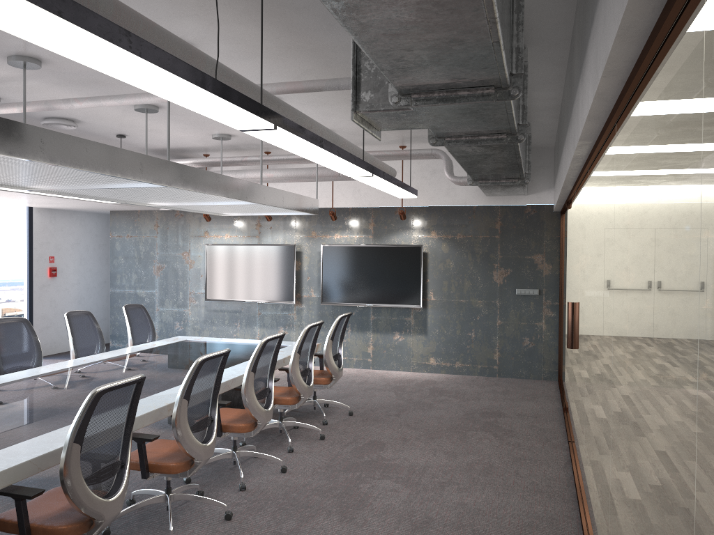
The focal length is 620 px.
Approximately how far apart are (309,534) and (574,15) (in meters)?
3.75

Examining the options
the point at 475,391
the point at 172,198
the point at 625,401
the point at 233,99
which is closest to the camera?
the point at 625,401

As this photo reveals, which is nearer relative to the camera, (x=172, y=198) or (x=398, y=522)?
(x=398, y=522)

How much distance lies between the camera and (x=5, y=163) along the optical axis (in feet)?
11.9

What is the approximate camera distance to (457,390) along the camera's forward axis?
8.22 meters

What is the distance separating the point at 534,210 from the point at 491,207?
604mm

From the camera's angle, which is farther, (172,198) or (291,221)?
(291,221)

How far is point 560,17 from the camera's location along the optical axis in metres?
4.02

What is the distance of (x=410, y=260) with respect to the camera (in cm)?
933

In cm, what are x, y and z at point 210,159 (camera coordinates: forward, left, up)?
(893, 211, 157)

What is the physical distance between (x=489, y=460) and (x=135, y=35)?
4561 millimetres

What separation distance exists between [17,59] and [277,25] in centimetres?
225

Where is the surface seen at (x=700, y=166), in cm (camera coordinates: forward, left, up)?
(133, -74, 22)

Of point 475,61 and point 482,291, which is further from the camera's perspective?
point 482,291

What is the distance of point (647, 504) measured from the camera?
190 centimetres

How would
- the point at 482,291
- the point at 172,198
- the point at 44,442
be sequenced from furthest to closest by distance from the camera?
the point at 482,291
the point at 172,198
the point at 44,442

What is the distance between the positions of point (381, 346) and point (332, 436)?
3601mm

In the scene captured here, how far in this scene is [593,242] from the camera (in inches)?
153

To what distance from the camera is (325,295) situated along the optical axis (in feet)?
31.9

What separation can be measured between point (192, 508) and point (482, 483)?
7.21 feet

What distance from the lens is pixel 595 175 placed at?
3.82m

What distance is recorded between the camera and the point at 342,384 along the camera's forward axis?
27.9ft

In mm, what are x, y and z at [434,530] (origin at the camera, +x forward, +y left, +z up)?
(4028, -502, -1714)
